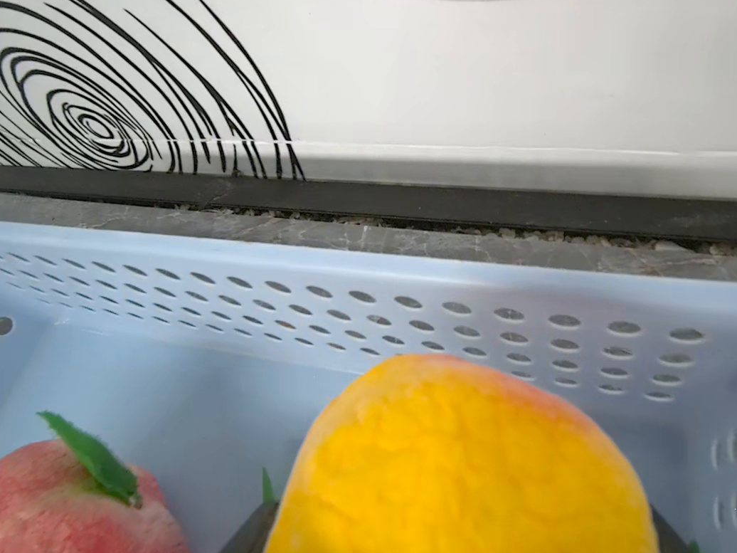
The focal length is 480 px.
Looking through the camera, pixel (411, 162) is about 10.5 in away.
The image puts pixel (198, 169) at a depth of 13.6 in.
The real-world distance between pixel (689, 206) and pixel (282, 109) is approximately 8.5 in.
From the camera's viewpoint, the closer of pixel (282, 109) and pixel (212, 252) is pixel (212, 252).
Checking pixel (48, 250) against pixel (6, 428), the one with less depth is pixel (48, 250).
